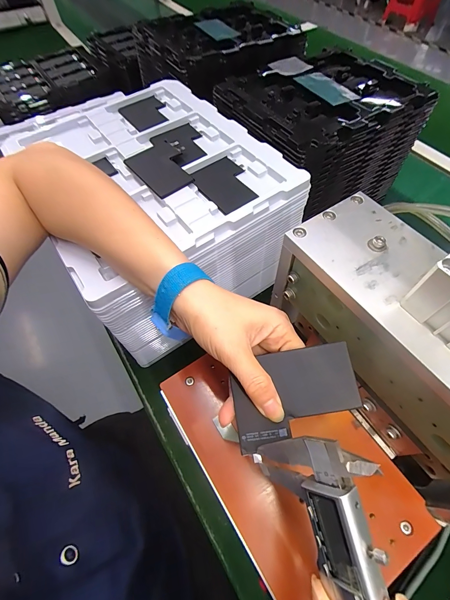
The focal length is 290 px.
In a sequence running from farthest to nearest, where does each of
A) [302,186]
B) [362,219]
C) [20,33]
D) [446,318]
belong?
[20,33], [302,186], [362,219], [446,318]

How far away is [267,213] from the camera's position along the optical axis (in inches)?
12.98

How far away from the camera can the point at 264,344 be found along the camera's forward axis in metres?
0.23

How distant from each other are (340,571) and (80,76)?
3.303 feet

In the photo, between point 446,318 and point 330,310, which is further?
point 330,310

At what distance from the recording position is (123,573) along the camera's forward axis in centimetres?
22.6

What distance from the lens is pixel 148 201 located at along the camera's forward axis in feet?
1.14

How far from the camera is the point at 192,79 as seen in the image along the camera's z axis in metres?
0.52

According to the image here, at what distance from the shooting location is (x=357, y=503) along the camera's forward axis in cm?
14.5

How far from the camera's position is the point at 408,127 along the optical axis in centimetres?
44.8

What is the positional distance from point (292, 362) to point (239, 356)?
44 mm

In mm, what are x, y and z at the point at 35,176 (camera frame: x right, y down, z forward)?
(-170, -111, 262)

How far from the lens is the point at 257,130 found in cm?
40.9

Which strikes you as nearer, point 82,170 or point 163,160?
point 82,170

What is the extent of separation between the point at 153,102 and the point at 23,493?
515 mm

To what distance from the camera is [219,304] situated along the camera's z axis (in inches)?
8.33

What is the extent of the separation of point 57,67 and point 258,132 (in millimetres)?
700

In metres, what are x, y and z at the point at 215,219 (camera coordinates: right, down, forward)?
(-0.011, -0.091, 0.331)

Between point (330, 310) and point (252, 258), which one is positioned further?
point (252, 258)

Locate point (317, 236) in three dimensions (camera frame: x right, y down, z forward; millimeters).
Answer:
(68, -46, 214)

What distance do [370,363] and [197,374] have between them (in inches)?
6.50

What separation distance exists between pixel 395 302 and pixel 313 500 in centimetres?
12.5

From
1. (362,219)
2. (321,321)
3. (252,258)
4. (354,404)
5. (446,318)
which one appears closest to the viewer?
(446,318)
